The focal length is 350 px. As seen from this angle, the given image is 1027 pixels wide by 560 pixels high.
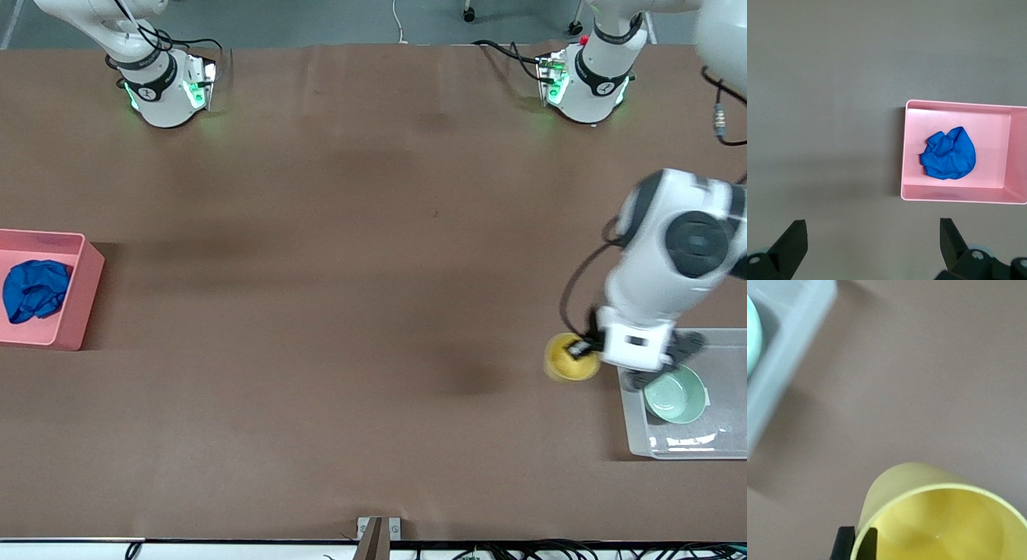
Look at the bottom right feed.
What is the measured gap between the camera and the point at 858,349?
373 millimetres

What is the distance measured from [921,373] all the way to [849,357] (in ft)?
0.255

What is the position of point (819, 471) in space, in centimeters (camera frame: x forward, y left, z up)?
(37.5, 7.2, -5.6)

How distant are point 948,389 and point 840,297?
0.149 metres

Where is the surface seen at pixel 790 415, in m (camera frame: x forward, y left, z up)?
(0.374, 0.103, 0.005)

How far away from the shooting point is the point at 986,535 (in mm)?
187

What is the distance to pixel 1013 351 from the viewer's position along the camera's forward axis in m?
0.376

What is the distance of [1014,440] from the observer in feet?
1.239

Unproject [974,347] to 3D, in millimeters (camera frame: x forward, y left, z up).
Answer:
(375, -93, 76)

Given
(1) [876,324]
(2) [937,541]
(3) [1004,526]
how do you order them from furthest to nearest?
(1) [876,324]
(2) [937,541]
(3) [1004,526]

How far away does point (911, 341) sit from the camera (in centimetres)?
37.4

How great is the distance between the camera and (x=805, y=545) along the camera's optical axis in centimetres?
37.7

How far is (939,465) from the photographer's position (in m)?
0.377

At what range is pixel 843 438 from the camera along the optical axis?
375mm

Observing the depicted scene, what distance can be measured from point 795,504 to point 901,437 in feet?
0.445

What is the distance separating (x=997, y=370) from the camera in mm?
376

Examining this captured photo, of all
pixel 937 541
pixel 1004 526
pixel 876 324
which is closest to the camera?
pixel 1004 526

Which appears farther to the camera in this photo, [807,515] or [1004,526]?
[807,515]

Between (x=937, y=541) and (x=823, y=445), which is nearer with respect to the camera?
(x=937, y=541)

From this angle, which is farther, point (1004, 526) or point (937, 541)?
point (937, 541)

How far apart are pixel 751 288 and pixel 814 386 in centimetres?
12.3

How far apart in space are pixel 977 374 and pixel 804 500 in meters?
0.229

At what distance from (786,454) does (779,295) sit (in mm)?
169
